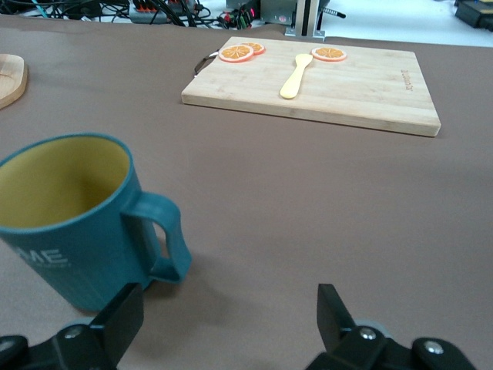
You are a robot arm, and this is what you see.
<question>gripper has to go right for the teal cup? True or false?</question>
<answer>False</answer>
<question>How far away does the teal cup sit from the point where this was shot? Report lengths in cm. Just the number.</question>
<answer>14.6</answer>
